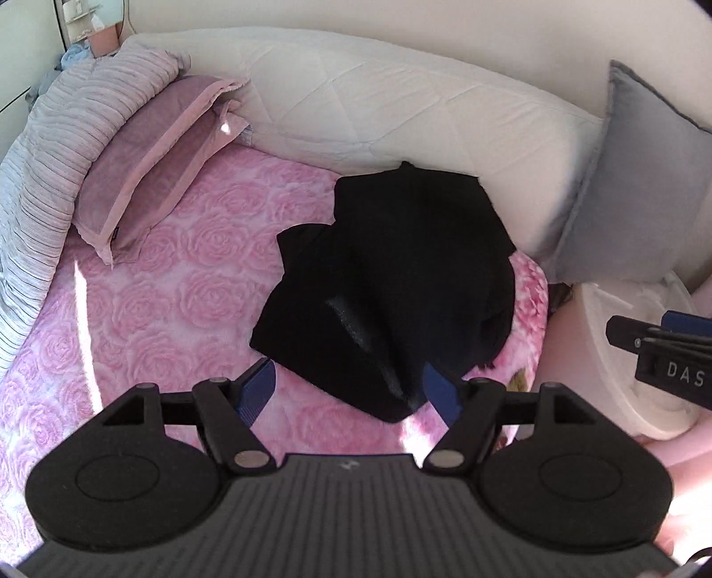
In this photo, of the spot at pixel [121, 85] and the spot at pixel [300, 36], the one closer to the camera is the spot at pixel [121, 85].
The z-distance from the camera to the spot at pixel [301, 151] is 680 mm.
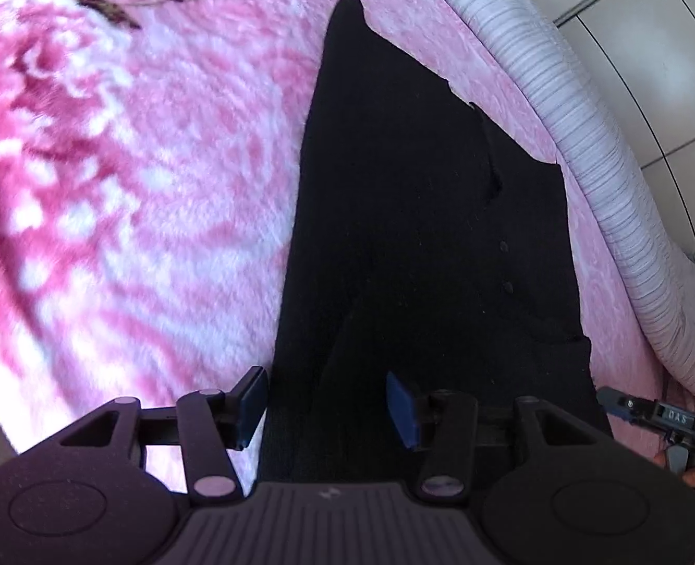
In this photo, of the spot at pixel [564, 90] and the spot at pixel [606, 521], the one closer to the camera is the spot at pixel [606, 521].
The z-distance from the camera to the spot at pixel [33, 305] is 113 mm.
